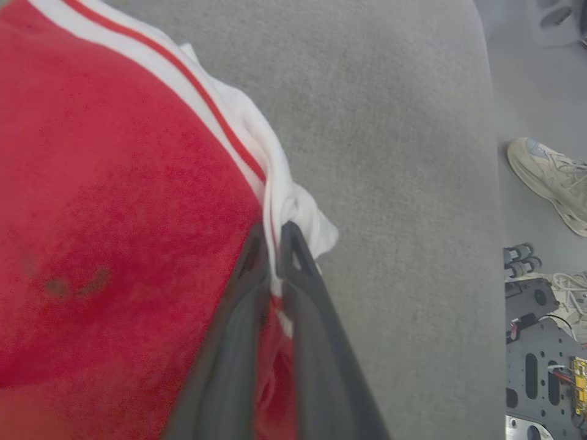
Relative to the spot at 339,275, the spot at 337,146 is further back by 28 millimetres.
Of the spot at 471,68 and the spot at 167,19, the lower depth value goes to the spot at 167,19.
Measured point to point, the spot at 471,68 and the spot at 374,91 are 122 millimetres apart.
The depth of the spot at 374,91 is 207 millimetres.
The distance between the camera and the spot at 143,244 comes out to 104 millimetres.
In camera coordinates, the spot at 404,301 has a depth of 161 millimetres.
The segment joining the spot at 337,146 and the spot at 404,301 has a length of 95 millimetres.
